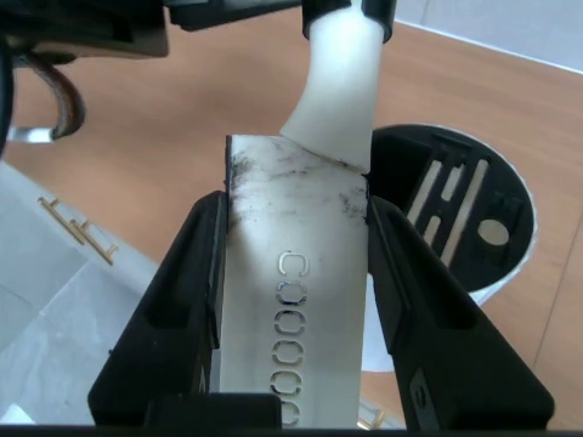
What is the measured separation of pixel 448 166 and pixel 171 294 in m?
0.272

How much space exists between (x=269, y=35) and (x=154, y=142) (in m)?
0.330

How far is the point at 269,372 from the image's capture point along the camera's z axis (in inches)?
4.90

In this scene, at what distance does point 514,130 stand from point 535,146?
0.038 meters

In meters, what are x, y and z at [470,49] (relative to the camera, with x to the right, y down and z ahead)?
(0.318, -0.303, 0.726)

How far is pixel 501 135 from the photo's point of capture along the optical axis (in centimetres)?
60.4

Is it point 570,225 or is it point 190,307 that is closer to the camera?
point 190,307

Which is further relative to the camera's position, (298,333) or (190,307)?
(298,333)

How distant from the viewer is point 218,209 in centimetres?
12.0

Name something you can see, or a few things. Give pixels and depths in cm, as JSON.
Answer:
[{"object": "blade", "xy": [293, 254], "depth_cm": 12.4}, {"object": "black slotted insert", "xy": [463, 219], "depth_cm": 28.8}]

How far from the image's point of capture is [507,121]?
620mm

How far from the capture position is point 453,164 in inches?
12.40

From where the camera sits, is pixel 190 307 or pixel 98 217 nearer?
pixel 190 307

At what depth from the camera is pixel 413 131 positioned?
32.3 cm

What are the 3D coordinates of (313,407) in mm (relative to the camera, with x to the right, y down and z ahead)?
(7, 59, 126)

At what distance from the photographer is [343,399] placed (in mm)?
128

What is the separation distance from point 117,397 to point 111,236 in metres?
0.527

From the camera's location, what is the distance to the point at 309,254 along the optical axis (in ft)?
0.410
